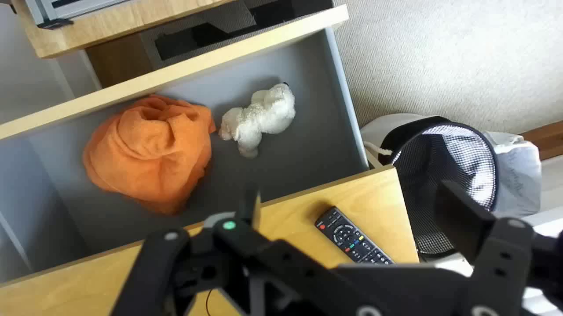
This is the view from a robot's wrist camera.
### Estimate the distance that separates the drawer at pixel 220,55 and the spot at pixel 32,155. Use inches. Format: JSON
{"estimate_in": 23.3}

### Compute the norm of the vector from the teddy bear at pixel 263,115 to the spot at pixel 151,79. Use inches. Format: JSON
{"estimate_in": 8.8}

